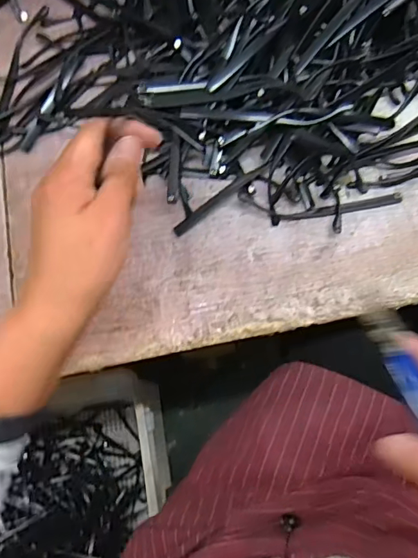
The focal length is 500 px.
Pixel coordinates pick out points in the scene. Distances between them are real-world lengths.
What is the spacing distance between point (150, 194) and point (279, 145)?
0.381 ft

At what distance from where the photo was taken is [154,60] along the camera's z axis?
43.9cm

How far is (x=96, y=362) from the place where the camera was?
40.1cm

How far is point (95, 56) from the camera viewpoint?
0.447 metres

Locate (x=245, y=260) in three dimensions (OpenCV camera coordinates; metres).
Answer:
(0.033, -0.018, 0.407)

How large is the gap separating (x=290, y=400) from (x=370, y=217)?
181 mm

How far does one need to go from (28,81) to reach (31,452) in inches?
32.32

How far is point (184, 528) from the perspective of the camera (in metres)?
0.439

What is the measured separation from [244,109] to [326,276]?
6.09 inches

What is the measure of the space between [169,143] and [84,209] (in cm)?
16.0

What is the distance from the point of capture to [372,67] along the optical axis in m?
0.420

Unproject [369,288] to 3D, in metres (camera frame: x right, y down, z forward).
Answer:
(0.132, 0.005, 0.394)

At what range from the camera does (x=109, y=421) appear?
1.099m

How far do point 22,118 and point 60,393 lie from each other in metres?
0.487

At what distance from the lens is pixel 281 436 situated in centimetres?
45.0

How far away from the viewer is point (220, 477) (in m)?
0.450

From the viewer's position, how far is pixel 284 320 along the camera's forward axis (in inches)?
15.52

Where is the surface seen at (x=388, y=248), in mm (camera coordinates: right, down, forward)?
(151, -27, 399)
